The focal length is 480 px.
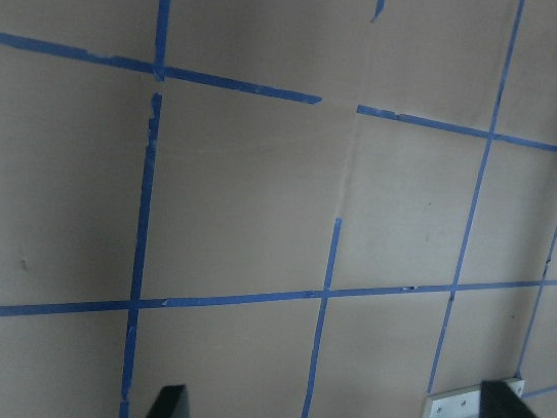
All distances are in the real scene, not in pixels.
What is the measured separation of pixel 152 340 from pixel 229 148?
22.3 centimetres

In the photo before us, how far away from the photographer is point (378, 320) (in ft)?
2.206

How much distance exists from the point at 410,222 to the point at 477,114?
18.3 centimetres

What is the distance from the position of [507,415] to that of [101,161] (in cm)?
41.3

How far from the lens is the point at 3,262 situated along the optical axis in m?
0.433

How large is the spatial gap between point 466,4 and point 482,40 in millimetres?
57

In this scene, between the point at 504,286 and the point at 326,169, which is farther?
the point at 504,286

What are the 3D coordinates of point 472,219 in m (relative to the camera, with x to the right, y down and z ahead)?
(0.298, 0.016, 0.721)

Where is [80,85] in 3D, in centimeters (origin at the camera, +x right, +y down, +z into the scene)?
(-17.5, -10.9, 43.1)

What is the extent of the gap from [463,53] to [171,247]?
457mm

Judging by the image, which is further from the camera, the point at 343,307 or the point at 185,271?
the point at 343,307

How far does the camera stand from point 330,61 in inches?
21.42

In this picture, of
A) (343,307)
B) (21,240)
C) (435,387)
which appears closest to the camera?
(21,240)

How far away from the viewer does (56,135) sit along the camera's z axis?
0.431 meters

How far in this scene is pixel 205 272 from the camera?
0.529 m

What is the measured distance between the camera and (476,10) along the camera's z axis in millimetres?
631

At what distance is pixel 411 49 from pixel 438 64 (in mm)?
50

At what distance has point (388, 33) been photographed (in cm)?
57.3

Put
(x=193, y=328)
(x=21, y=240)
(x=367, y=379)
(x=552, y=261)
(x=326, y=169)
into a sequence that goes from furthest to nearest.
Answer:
1. (x=552, y=261)
2. (x=367, y=379)
3. (x=326, y=169)
4. (x=193, y=328)
5. (x=21, y=240)

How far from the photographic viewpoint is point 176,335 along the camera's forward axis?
1.733ft

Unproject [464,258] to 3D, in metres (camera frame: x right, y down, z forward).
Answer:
(0.290, 0.077, 0.733)

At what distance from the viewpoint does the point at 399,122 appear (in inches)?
24.06

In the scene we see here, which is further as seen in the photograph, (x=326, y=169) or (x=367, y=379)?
(x=367, y=379)
